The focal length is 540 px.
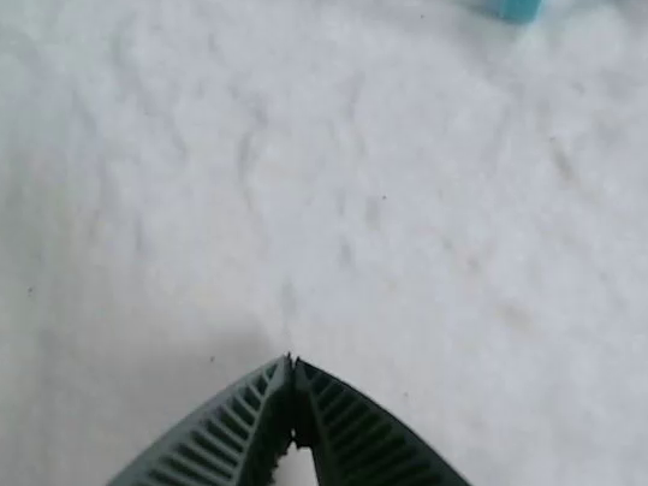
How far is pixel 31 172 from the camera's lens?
0.158 meters

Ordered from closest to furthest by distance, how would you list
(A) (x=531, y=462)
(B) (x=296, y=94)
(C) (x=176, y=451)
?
1. (C) (x=176, y=451)
2. (A) (x=531, y=462)
3. (B) (x=296, y=94)

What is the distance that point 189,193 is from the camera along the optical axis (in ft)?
0.493

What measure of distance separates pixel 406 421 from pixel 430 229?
0.048 meters

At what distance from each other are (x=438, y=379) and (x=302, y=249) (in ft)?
0.155

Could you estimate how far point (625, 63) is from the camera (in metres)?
0.142

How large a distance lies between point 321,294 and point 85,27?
11.0cm

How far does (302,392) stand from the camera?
112mm

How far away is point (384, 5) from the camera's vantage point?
0.509ft

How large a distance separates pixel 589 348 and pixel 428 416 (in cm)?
4.1

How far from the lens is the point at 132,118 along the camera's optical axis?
15.8 centimetres

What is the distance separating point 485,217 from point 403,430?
0.063m

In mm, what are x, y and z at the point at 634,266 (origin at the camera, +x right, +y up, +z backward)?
(74, -6, -131)

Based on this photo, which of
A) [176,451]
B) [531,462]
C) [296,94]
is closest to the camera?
[176,451]

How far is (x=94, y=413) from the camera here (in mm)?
140

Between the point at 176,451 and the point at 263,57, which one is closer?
the point at 176,451

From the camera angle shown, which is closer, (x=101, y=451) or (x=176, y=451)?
(x=176, y=451)

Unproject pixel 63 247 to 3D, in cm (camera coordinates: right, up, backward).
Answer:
(-7.3, -0.1, -15.2)

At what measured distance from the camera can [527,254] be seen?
0.443 ft

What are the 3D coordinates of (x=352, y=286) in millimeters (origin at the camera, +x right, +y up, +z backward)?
(7, -11, -139)

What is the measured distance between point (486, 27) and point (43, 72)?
12.9 centimetres

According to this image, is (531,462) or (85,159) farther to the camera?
(85,159)

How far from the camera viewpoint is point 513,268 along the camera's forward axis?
13.5 centimetres
